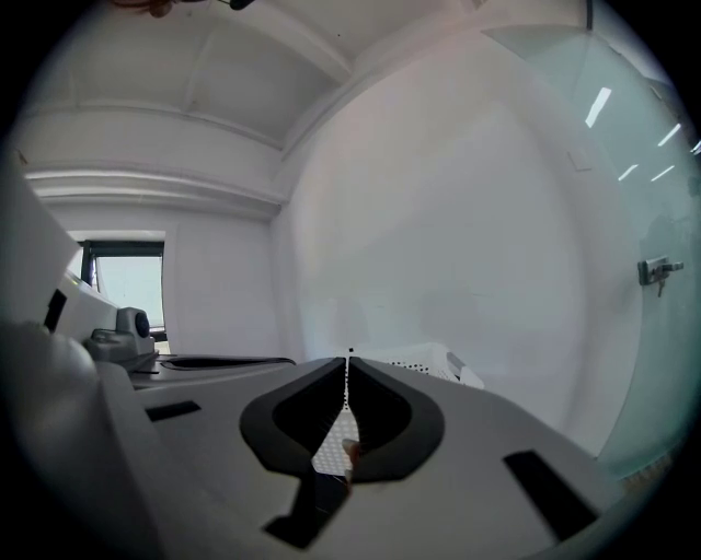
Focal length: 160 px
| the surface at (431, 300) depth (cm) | 68 |
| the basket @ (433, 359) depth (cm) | 43 |
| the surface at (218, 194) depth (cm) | 110 |
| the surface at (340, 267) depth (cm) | 102 |
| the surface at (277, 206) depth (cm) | 157 |
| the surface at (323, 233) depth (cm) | 112 |
